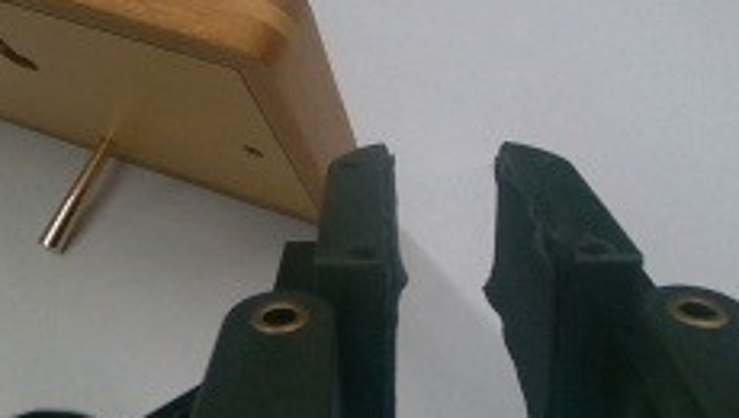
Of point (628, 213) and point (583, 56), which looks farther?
point (583, 56)

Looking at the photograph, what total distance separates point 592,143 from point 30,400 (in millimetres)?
218

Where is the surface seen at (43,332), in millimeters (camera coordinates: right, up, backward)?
(-97, -36, -212)

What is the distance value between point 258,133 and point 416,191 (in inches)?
4.02

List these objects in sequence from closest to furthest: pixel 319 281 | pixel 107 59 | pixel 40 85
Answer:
pixel 319 281, pixel 107 59, pixel 40 85

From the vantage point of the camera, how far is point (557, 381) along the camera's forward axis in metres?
0.081

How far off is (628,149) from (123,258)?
19.6 centimetres

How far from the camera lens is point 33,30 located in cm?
14.6

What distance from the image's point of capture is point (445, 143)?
27.7 centimetres

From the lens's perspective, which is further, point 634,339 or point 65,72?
point 65,72

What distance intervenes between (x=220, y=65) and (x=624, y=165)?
200mm

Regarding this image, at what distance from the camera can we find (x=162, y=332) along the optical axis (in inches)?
8.46

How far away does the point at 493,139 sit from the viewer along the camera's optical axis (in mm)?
280

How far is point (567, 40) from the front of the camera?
0.330m

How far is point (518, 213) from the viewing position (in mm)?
92

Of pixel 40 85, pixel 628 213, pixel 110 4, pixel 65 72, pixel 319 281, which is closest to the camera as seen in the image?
pixel 319 281

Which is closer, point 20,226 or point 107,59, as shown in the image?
point 107,59

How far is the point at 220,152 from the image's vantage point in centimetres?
19.6

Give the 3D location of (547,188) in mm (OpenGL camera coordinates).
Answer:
(23, 3, -90)

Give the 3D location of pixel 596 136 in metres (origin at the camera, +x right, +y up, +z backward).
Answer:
(0.094, 0.030, -0.285)

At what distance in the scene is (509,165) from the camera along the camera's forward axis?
3.90 inches

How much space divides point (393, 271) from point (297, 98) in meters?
0.072

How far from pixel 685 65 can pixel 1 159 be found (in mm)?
296
